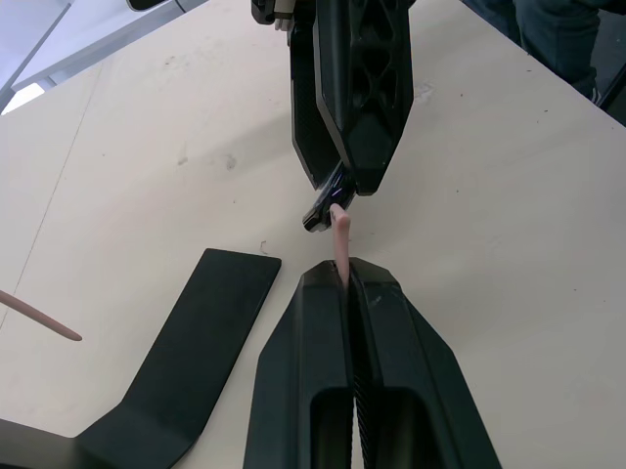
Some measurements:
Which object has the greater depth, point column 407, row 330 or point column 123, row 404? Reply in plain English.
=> Comparing point column 123, row 404 and point column 407, row 330, the more distant object is point column 123, row 404.
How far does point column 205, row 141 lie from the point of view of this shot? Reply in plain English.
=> Relative to the camera, point column 205, row 141 sits at a depth of 33.6 centimeters.
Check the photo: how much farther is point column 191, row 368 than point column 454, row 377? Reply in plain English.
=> The front-to-back separation from point column 454, row 377 back to point column 191, row 368 is 13.4 centimeters.
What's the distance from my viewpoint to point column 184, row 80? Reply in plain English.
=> Point column 184, row 80 lies at roughly 44.0 centimeters from the camera.
